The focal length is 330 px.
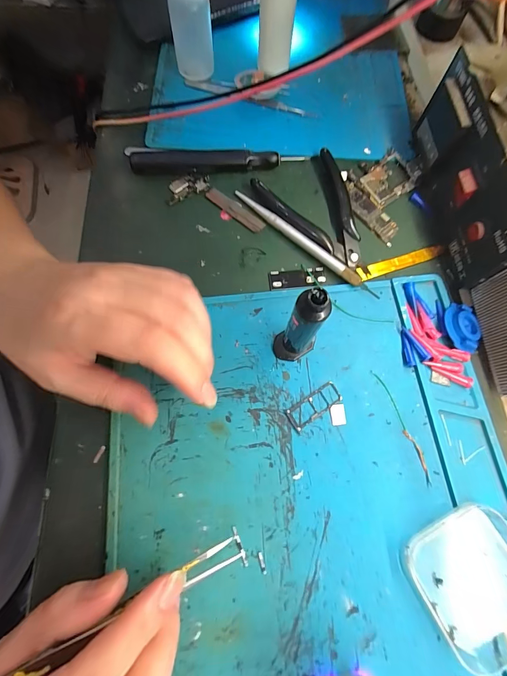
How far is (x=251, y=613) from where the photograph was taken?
0.658 feet

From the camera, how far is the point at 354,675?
7.59 inches

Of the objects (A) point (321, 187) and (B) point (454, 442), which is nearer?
(B) point (454, 442)

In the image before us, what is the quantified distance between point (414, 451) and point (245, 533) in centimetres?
11.7

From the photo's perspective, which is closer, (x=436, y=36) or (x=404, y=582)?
(x=404, y=582)

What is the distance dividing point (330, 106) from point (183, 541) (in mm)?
375

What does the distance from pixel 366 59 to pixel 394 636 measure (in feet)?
1.54

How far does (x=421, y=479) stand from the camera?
0.708 ft

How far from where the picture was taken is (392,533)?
0.21 metres

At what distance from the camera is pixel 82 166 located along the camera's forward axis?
1.14 metres

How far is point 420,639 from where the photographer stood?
0.20m

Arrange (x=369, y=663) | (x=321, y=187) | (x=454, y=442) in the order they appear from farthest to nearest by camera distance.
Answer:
(x=321, y=187) > (x=454, y=442) > (x=369, y=663)

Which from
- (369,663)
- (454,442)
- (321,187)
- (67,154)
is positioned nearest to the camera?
(369,663)

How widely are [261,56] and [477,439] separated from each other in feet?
1.23

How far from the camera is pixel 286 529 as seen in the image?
21.1 centimetres

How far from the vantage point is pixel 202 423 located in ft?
0.74

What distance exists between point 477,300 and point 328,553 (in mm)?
199

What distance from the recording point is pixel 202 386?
0.588 ft

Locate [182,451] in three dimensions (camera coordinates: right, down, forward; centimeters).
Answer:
(-4.3, 6.9, 22.0)

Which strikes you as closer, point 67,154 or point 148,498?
point 148,498

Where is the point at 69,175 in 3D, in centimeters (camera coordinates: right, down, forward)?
(-64.8, -58.0, 113.9)

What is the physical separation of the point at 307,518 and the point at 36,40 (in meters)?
1.63

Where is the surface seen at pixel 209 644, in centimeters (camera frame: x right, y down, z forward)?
(-2.2, 15.9, 19.7)
